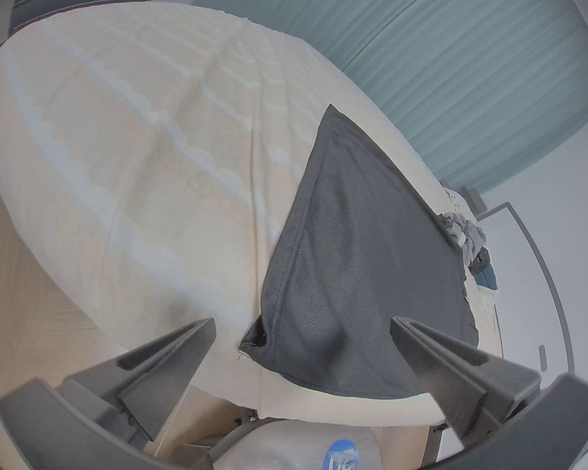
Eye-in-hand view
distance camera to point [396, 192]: 34.8 cm
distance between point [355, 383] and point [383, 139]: 64.2 cm
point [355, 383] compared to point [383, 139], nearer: point [355, 383]
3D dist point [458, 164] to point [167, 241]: 210.1 cm
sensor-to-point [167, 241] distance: 9.7 cm
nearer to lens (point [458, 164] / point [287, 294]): point [287, 294]
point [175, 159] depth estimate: 11.5 cm
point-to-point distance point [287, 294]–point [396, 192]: 33.0 cm
